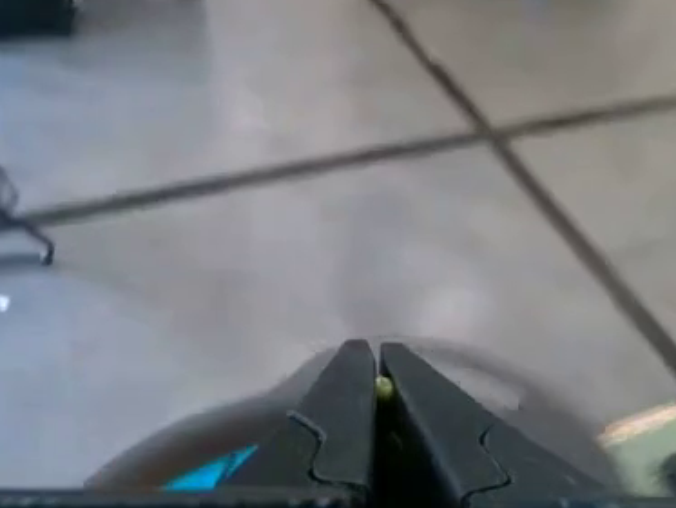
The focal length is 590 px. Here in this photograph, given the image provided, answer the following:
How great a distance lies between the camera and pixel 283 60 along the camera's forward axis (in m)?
2.428

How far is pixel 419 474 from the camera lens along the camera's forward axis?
7.4 centimetres

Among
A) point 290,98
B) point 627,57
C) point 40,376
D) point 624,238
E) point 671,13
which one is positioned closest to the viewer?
point 40,376

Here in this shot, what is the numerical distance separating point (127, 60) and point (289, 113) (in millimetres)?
712

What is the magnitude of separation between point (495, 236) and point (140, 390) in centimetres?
115.8

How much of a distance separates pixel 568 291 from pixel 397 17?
65.21 inches

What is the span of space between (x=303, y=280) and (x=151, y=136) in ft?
2.635

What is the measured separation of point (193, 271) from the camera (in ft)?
5.301

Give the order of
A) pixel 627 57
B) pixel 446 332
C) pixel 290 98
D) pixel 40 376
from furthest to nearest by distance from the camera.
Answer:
pixel 627 57 > pixel 290 98 > pixel 446 332 > pixel 40 376

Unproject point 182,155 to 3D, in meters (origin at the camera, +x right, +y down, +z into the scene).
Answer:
(-0.522, -0.328, 1.953)

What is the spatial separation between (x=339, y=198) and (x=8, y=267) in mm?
985

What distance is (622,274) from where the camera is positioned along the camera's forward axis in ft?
5.942

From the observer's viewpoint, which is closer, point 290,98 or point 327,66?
point 290,98

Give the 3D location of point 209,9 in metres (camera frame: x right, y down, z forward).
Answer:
(-0.585, -1.101, 2.667)

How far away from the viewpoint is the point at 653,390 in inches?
60.80

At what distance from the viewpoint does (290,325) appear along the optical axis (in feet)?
5.040

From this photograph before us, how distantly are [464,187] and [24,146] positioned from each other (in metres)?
1.471

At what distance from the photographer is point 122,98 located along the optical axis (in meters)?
2.134

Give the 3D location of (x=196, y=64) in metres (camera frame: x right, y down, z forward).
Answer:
(-0.568, -0.756, 2.350)

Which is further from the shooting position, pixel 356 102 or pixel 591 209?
pixel 356 102

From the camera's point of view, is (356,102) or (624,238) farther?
(356,102)

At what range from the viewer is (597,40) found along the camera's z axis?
109.77 inches

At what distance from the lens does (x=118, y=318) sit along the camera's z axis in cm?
148.0
